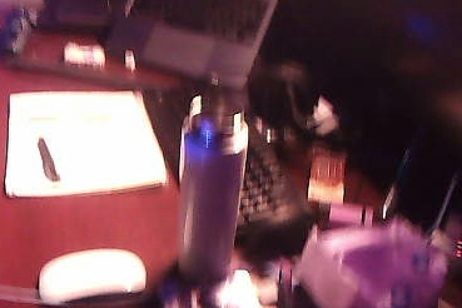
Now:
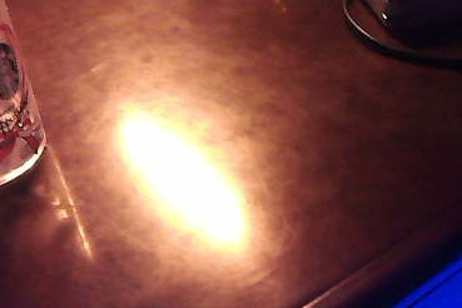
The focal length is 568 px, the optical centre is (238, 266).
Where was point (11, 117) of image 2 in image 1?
out of view
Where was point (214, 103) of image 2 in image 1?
out of view
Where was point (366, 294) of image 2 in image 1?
out of view
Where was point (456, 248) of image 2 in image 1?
out of view
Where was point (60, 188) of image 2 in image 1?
out of view
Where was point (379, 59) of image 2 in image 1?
out of view
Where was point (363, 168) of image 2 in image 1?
out of view
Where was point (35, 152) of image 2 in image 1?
out of view
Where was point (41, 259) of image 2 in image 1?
out of view
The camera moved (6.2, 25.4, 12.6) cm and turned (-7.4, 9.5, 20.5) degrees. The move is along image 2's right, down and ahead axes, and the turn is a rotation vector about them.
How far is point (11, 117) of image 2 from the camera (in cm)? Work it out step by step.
Match in image 1: out of view, so can't triangulate
Estimated depth ≈ 26.4 cm
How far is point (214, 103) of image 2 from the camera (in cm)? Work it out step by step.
Match in image 1: out of view, so can't triangulate
Estimated depth ≈ 31.8 cm
